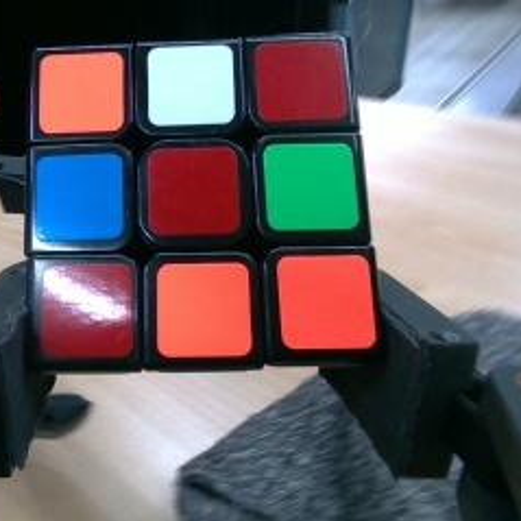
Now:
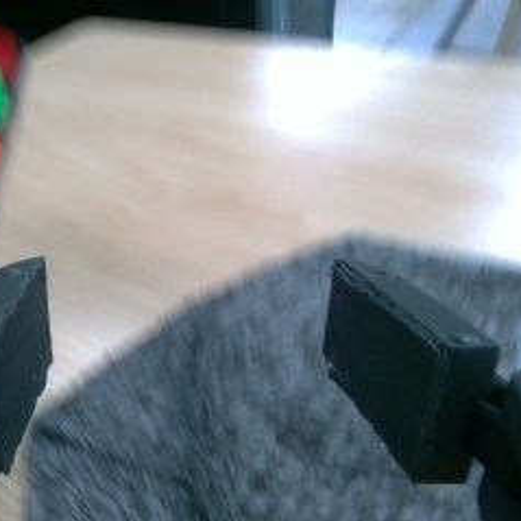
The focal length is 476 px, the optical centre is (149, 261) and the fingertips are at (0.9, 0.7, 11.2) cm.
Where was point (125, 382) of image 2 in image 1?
[272, 443]
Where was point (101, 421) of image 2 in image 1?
[250, 480]
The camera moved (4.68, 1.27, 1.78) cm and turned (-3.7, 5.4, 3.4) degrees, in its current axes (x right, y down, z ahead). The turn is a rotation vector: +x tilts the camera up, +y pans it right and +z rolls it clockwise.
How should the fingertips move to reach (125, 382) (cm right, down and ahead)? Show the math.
Match in image 1: (272, 443)
Lens distortion: small
Corrected for the turn = (272, 443) rotated by (3.7, -5.4, -3.4) degrees = (232, 399)
Shift in x = 232 - 125 = 107 px
Pixels from centre = 232 - 149 = 83 px
Depth = (focal length × move right - pixels from centre × move ahead) / shift = (476 × 4.68 - 83 × 1.78) / 107 = (2227.68 - 147.74) / 107 = 2079.94 / 107 = 19.4 cm
Right of the camera = (x - centre x) × depth / focal length = (125 - 149) × 19.4 / 476 = -1.0 cm
Down from the camera = (y - centre y) × depth / focal length = (382 - 261) × 19.4 / 476 = 4.9 cm
From the fingertips = (right, down, depth) - fingertips = (-1.0, 4.9, 19.4) - (0.9, 0.7, 11.2) = (-1.9, 4.2, 8.2) cm
Is that point where the fingertips would close? no
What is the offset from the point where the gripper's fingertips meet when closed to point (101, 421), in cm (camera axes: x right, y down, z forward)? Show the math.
Match in image 1: (250, 480)
Lens distortion: small
Corrected for the turn = (250, 480) rotated by (3.7, -5.4, -3.4) degrees = (213, 436)
Shift in x = 213 - 101 = 112 px
Pixels from centre = 213 - 149 = 64 px
Depth = (focal length × move right - pixels from centre × move ahead) / shift = (476 × 4.68 - 64 × 1.78) / 112 = (2227.68 - 113.92) / 112 = 2113.76 / 112 = 18.9 cm
Right of the camera = (x - centre x) × depth / focal length = (101 - 149) × 18.9 / 476 = -1.9 cm
Down from the camera = (y - centre y) × depth / focal length = (421 - 261) × 18.9 / 476 = 6.4 cm
From the fingertips = (right, down, depth) - fingertips = (-1.9, 6.4, 18.9) - (0.9, 0.7, 11.2) = (-2.8, 5.7, 7.7) cm
Is that point where the fingertips would close? no
